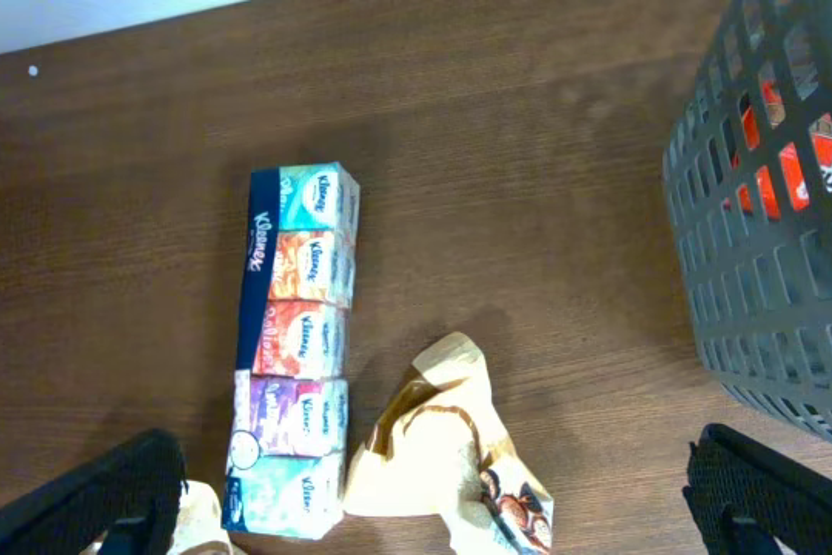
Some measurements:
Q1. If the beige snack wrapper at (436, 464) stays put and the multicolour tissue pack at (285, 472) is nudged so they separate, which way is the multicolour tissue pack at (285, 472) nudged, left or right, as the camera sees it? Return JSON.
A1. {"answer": "left"}

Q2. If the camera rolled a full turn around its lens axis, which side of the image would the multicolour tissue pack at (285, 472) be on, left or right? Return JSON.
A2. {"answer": "left"}

